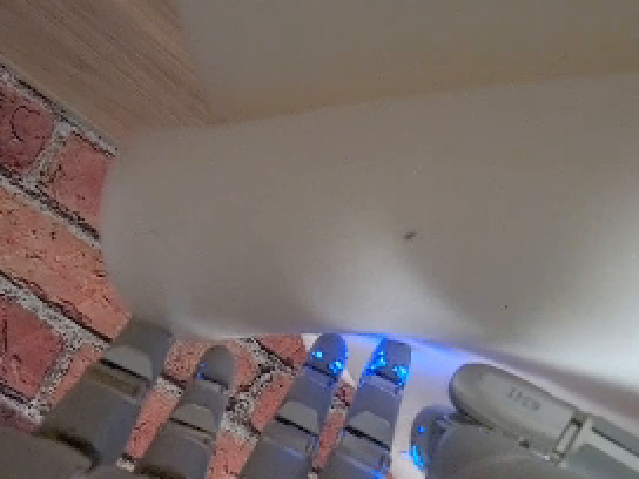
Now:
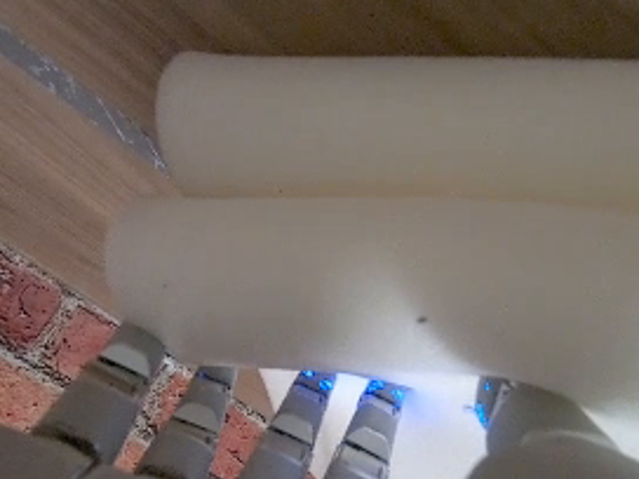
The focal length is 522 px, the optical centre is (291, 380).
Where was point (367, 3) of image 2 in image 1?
out of view
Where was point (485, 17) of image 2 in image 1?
out of view
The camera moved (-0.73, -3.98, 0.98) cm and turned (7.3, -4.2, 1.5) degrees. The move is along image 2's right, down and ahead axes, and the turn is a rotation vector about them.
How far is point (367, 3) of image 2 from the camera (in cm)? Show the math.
In image 1: out of view, so can't triangulate
Depth by eye ~ 11.3 cm
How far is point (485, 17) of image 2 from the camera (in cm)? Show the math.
In image 1: out of view, so can't triangulate
Depth by eye ~ 10.4 cm
